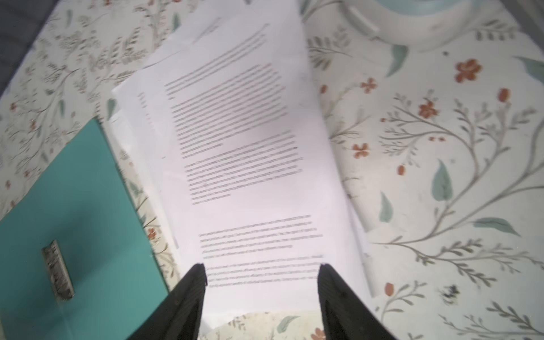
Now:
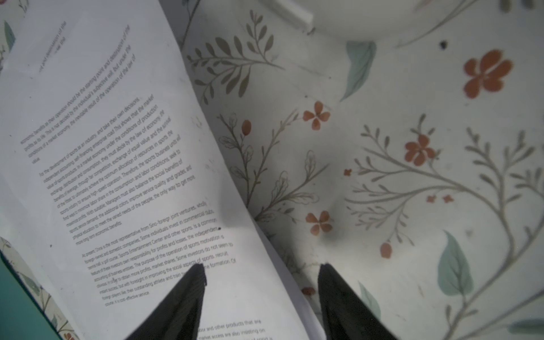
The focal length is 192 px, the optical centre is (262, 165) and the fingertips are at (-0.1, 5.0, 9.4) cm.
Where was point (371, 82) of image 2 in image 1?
[403, 69]
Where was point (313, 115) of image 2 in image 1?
[366, 85]
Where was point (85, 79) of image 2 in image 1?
[224, 51]
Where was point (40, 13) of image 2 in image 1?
[204, 11]
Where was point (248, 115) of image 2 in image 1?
[325, 81]
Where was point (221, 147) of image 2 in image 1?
[316, 92]
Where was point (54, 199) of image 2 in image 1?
[176, 125]
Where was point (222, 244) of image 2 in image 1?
[294, 159]
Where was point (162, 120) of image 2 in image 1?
[273, 78]
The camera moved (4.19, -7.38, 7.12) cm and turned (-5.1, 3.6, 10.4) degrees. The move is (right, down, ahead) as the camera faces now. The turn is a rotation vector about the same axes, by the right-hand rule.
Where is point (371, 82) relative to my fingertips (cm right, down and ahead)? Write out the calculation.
Same point in image 1: (403, 69)
Lens distortion: small, but non-square pixels can throw off triangulation
Estimated depth ≈ 8.9 cm
Right of the camera ≈ 5.1 cm
Down from the camera ≈ -3.6 cm
Offset = (right, down, depth) - fingertips = (5.1, -3.6, 8.9) - (-0.1, 5.0, 9.4) = (5.2, -8.6, -0.5) cm
Between the fingers? no
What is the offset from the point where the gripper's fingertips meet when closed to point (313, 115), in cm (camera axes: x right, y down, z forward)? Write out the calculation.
Same point in image 1: (366, 85)
Lens distortion: small
Corrected for the turn = (366, 85) rotated by (5.1, -3.6, -10.4) degrees = (338, 50)
Shift in y = 50 - 115 = -65 px
Pixels from centre = 50 - 165 = -115 px
Depth = (focal length · move down - pixels from centre · move ahead) / shift = (192 · (-7.38) - (-115) · 7.12) / (-65) = (-1416.96 - (-818.8)) / (-65) = -598.16 / (-65) = 9.2 cm
Right of the camera = (x - centre x) · depth / focal length = (313 - 262) · 9.2 / 192 = 2.4 cm
Down from the camera = (y - centre y) · depth / focal length = (115 - 165) · 9.2 / 192 = -2.4 cm
Offset = (right, down, depth) - fingertips = (2.4, -2.4, 9.2) - (-0.1, 5.0, 9.4) = (2.5, -7.4, -0.2) cm
Between the fingers? no
